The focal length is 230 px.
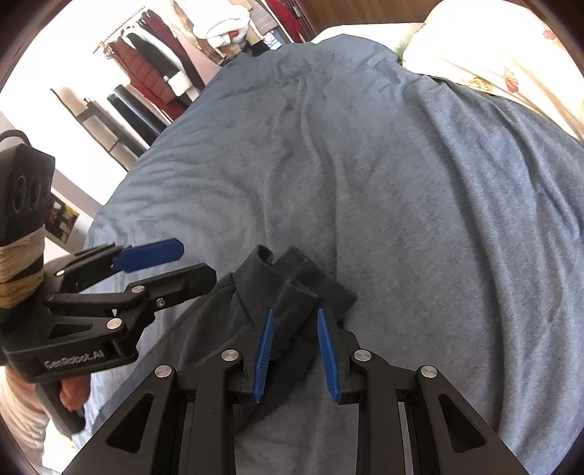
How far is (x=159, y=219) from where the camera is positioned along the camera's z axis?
41.8 centimetres

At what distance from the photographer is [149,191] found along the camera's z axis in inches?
22.04

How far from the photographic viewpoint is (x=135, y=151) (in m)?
1.26

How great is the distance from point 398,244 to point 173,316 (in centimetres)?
28.2

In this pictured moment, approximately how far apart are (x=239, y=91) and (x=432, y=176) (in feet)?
2.41

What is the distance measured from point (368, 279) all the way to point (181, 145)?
72.2cm

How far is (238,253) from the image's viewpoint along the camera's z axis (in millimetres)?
261

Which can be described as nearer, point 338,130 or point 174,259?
point 174,259

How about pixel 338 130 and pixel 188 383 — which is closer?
pixel 188 383

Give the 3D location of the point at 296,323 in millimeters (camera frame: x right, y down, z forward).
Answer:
(0, 51, 155)

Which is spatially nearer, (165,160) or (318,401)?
(318,401)

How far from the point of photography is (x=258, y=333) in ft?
0.30

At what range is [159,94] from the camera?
0.83 m

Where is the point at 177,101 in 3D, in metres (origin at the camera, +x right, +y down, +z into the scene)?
(-0.674, -0.861, 0.949)

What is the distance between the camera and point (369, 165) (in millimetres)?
218

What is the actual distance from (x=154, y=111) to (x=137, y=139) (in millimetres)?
274

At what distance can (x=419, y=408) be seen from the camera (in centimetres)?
5.1

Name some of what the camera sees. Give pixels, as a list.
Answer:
- pants (233, 322)
